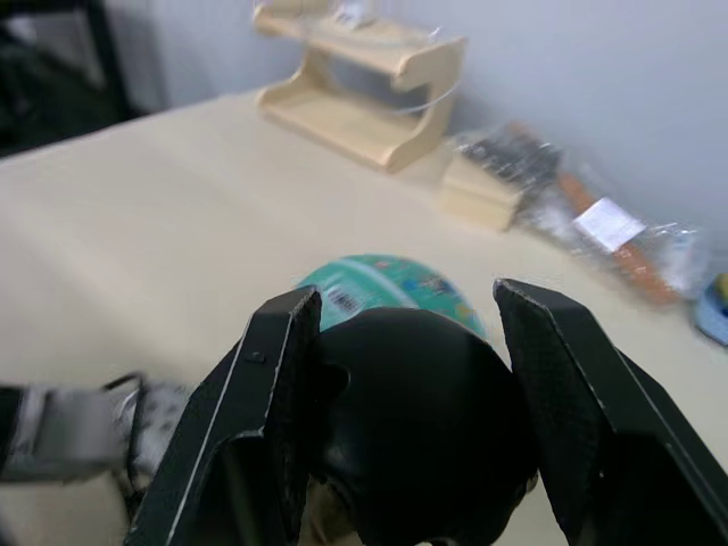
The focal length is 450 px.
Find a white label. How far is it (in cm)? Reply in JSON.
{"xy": [605, 222], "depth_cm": 54.5}
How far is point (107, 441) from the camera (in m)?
0.294
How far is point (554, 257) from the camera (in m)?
0.570
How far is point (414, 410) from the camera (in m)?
0.070
